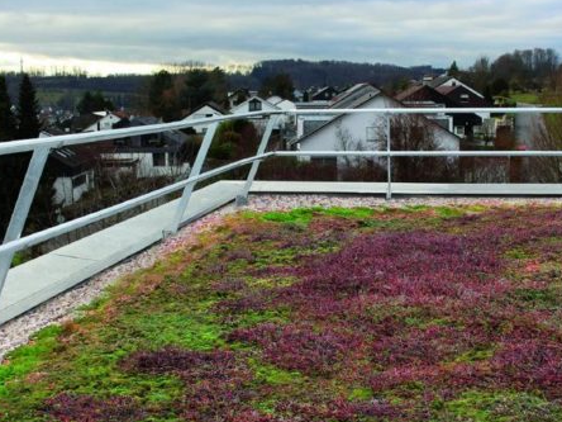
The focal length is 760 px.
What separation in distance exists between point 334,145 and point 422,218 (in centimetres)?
2471

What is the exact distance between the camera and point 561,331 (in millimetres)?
3613

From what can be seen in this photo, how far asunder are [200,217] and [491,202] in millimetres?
3039

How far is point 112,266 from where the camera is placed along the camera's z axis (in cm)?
546

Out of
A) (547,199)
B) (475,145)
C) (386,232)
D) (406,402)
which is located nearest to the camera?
(406,402)

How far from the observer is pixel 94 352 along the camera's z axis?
11.6ft

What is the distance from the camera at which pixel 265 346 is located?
11.6ft

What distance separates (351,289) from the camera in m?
4.48

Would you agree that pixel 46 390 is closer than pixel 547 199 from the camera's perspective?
Yes

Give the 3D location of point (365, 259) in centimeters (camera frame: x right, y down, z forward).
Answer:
(58, 33, 519)

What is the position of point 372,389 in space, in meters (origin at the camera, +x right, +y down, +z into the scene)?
(0.36, 0.71, 3.01)

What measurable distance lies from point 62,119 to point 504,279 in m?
58.3

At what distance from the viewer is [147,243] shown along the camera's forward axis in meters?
6.04

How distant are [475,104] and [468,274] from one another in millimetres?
56777

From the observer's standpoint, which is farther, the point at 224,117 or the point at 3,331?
the point at 224,117

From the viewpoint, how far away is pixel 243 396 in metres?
2.98

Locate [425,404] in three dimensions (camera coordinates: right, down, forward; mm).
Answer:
(547, 731, 2854)

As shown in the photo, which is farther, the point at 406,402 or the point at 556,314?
the point at 556,314

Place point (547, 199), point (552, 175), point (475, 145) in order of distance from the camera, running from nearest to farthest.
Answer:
point (547, 199)
point (552, 175)
point (475, 145)

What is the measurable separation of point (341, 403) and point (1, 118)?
120ft

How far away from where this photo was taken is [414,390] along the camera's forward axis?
299 cm

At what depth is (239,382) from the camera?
313cm

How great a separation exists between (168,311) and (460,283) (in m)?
1.72
